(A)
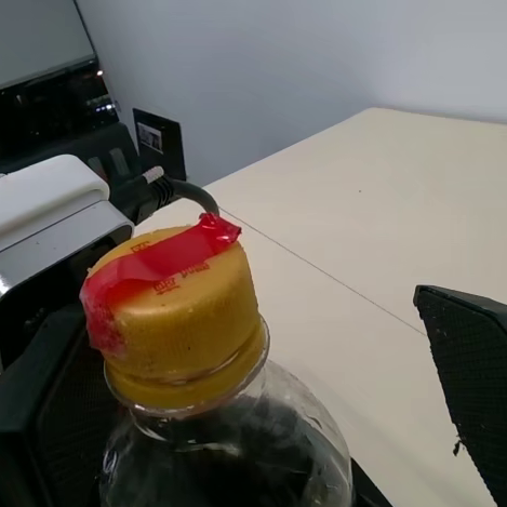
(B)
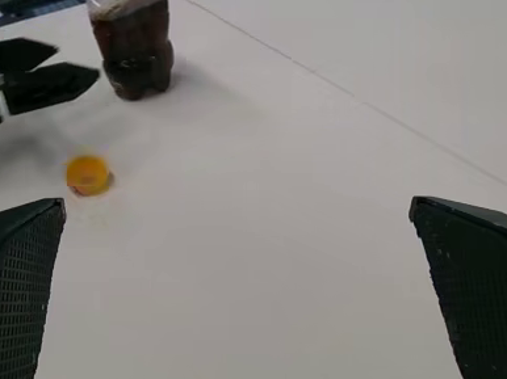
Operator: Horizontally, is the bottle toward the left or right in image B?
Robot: left
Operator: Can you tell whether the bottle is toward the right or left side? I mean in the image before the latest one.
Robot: left
